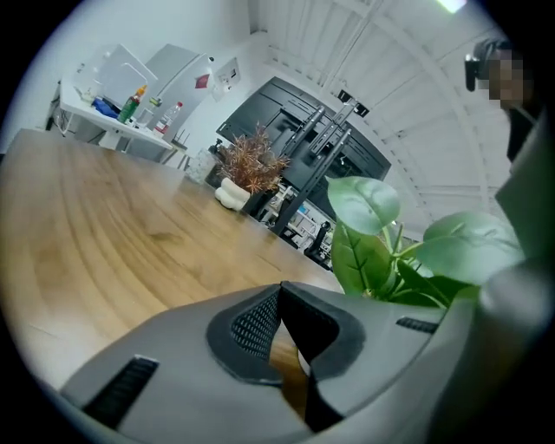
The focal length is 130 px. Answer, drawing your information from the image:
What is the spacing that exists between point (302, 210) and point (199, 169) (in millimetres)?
3351

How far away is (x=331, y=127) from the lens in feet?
2.317

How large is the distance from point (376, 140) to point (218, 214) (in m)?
2.982

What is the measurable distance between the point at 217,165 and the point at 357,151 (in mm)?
853

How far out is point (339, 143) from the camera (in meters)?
0.681

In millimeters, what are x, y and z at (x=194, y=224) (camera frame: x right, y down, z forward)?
(-148, 5, 208)

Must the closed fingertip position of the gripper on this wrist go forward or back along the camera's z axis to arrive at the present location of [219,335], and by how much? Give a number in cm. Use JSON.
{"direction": "back", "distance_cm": 6.4}

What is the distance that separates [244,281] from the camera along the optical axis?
0.571 feet

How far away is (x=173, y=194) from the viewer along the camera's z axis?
23.4cm

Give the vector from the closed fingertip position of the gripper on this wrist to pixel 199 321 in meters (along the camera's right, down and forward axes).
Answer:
(-0.051, 0.000, -0.056)

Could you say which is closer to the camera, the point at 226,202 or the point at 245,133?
the point at 226,202

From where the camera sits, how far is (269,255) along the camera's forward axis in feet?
1.037

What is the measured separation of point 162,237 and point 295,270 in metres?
0.300

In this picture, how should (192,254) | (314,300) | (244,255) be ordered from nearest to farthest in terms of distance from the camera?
(314,300), (192,254), (244,255)

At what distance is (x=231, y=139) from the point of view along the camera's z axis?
79.5 cm

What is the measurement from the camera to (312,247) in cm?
263.9

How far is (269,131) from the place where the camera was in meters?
0.792

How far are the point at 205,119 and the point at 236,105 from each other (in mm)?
542

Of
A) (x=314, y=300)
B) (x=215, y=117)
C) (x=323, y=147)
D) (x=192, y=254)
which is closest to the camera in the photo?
(x=314, y=300)

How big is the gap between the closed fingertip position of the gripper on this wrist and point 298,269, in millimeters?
274

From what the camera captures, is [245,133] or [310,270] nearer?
[310,270]

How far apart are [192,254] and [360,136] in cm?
121.3

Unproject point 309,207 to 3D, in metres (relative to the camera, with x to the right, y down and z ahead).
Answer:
(0.849, -0.384, 3.601)

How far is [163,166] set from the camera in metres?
0.307

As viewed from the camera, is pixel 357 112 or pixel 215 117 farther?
pixel 215 117

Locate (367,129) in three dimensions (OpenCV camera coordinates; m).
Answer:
(1.639, -1.705, 1.864)

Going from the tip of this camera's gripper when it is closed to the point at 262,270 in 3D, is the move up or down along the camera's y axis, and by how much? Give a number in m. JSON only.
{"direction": "down", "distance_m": 0.037}
